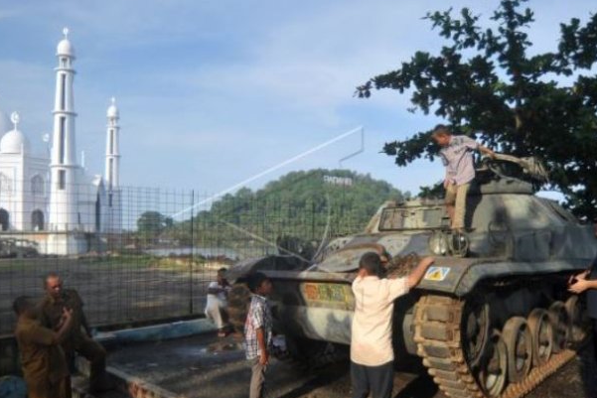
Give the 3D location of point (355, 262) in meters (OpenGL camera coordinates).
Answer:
(0.59, -0.67, -6.13)

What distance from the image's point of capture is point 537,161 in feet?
26.0

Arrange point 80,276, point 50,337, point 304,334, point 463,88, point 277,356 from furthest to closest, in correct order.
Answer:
point 80,276 > point 463,88 > point 277,356 > point 304,334 > point 50,337

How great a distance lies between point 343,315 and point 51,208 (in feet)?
107

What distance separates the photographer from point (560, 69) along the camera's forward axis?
9.48 m

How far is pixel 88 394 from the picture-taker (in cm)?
626

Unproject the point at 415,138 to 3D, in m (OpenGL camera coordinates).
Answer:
(2.00, 1.04, -10.18)

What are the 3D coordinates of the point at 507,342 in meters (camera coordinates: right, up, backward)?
(2.10, -1.46, -5.98)

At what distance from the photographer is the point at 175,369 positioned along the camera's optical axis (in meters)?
7.03

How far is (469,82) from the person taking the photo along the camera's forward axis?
975 cm

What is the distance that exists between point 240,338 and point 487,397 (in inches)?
175

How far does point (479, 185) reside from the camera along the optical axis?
7515mm

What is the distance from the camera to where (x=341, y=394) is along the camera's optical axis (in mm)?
5933

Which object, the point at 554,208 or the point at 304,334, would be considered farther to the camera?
the point at 554,208

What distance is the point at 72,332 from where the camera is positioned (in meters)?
5.88

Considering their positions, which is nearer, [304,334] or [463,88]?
[304,334]

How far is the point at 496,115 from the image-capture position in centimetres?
942

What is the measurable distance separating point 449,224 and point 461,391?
2.30 m

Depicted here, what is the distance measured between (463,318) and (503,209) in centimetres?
221

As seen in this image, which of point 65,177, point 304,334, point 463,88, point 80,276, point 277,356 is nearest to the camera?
point 304,334

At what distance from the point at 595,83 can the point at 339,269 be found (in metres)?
5.33

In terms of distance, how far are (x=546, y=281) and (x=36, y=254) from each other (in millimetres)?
15734

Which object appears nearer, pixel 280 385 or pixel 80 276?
pixel 280 385
